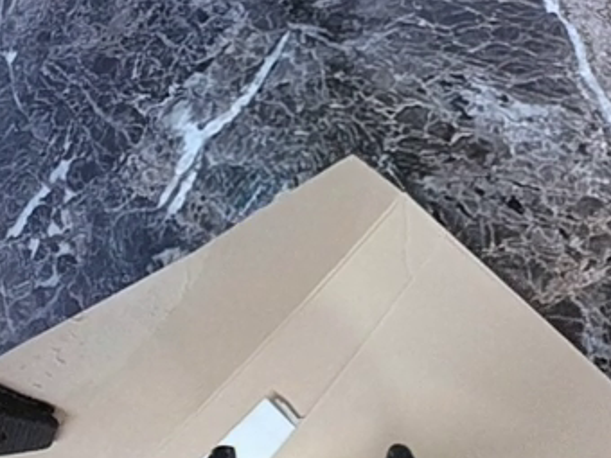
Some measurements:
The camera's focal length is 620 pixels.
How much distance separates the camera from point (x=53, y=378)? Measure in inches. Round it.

The camera is 6 in from point (x=53, y=378).

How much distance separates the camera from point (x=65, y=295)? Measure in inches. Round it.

The camera is 8 in from point (x=65, y=295).

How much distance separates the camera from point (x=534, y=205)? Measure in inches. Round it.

The camera is 6 in from point (x=534, y=205).

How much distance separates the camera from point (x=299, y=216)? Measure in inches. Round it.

The camera is 7 in from point (x=299, y=216).

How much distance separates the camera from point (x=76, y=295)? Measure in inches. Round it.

The camera is 8 in from point (x=76, y=295).

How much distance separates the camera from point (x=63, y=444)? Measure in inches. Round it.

The camera is 6 in from point (x=63, y=444).

